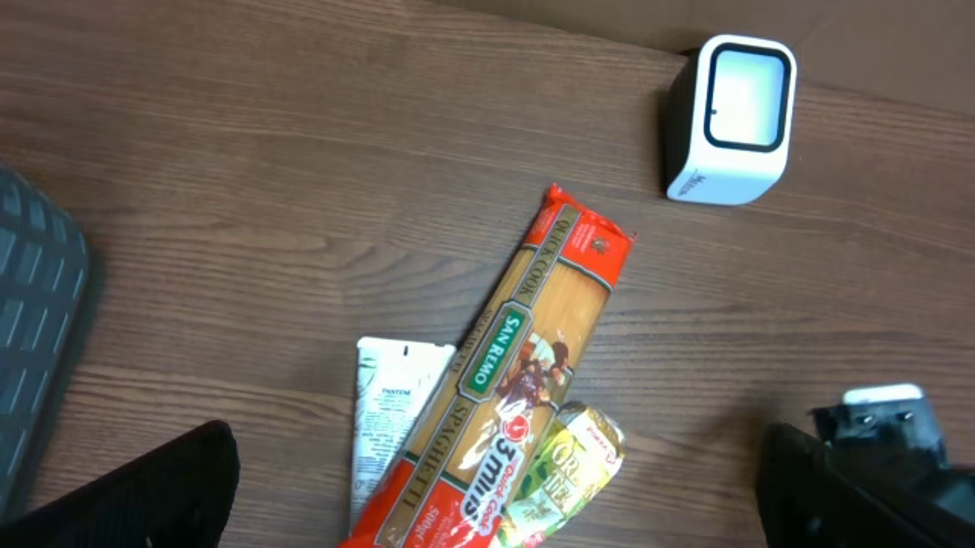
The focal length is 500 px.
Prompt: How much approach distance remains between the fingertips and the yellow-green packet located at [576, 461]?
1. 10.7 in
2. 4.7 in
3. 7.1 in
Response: 3

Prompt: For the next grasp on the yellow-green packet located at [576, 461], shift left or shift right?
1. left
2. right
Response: 2

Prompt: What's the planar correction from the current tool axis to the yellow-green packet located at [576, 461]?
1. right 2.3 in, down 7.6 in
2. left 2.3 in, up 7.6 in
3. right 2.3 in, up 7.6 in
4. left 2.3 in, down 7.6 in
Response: 1

